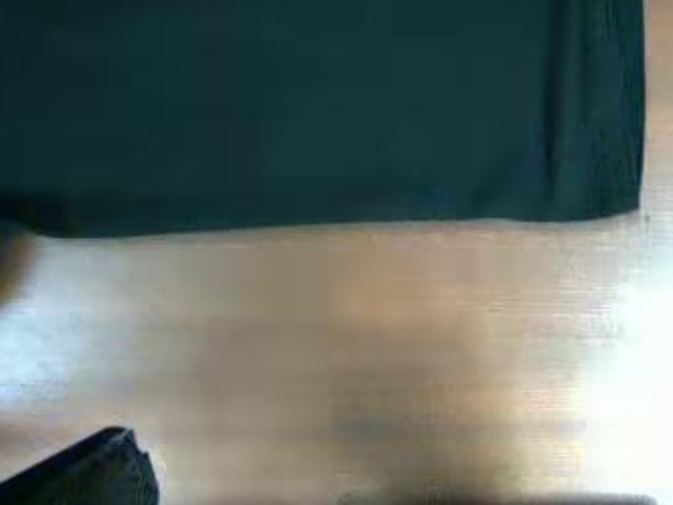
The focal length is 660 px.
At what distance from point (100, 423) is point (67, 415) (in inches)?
0.85

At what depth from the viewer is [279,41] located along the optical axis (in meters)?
0.361

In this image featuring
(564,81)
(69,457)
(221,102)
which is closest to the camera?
(69,457)

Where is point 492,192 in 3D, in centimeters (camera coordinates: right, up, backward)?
(8.6, 3.3, -35.2)

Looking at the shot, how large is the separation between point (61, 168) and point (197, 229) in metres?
0.086

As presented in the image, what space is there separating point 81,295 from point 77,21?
0.529ft

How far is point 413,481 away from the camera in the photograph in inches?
16.25

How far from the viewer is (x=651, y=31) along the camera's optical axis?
31.3 centimetres

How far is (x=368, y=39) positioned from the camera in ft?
1.146

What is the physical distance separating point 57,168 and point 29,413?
16.4cm

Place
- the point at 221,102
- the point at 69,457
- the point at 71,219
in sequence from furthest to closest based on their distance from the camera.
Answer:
the point at 71,219, the point at 221,102, the point at 69,457

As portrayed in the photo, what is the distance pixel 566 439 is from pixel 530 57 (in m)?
0.225

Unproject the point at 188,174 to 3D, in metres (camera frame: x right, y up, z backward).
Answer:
(-0.082, 0.045, -0.392)

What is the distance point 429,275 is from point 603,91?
0.140 meters

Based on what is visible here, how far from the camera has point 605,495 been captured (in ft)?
1.262

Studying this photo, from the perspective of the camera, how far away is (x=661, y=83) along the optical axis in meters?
0.319

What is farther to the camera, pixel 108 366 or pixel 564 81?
pixel 108 366

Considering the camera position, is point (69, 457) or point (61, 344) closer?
point (69, 457)

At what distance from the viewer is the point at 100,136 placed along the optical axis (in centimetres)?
39.9

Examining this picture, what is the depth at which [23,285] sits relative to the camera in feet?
1.440

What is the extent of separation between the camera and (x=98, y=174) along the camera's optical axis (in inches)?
15.95

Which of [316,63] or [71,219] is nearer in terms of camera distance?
[316,63]

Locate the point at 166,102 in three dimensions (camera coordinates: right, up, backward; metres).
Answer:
(-0.093, 0.085, -0.384)
